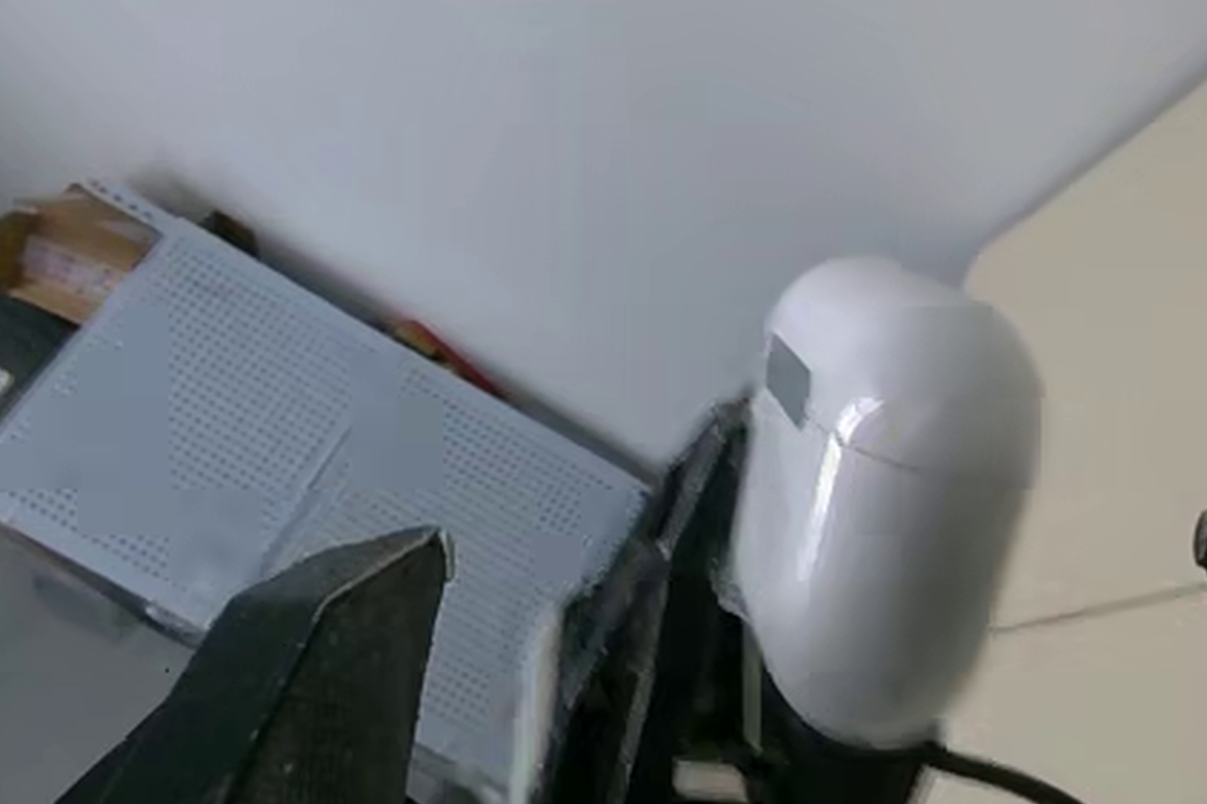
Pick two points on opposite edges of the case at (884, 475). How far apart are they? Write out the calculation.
Real size ~ 4.8 cm
Opposite edges: (828, 736), (927, 277)
Size in the image = sqrt((927 - 828)**2 + (736 - 277)**2) = 470 px
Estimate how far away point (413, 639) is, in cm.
9.5
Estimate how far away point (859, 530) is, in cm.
9.7
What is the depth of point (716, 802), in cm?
15.7
